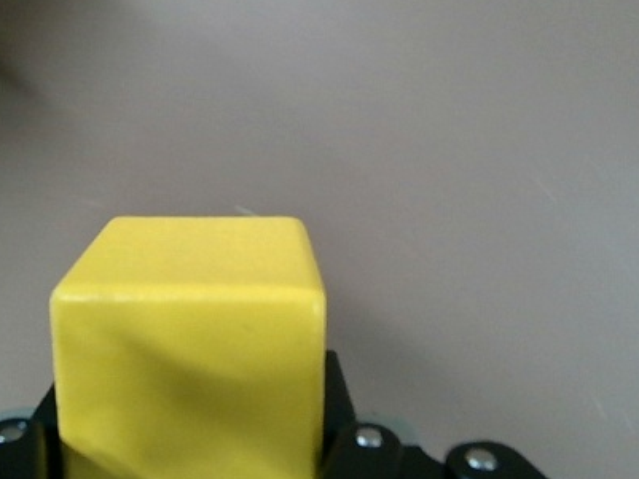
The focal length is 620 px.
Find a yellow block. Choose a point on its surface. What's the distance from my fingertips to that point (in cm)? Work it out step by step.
Where the fingertips would meet: pixel (210, 382), depth ≈ 16.4 cm
Yellow block: pixel (188, 319), depth ≈ 11.5 cm
Forward = object depth - fingertip depth = 11.5 - 16.4 = -4.9 cm
Right of the fingertips ≈ -0.1 cm
Down from the fingertips ≈ -3.0 cm
Distance = √(forward² + right² + down²) = √((-4.9)² + (-0.1)² + (-3.0)²) = 5.7 cm
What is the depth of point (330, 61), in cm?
39.9
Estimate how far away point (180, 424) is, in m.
0.12
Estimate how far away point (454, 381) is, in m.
0.41
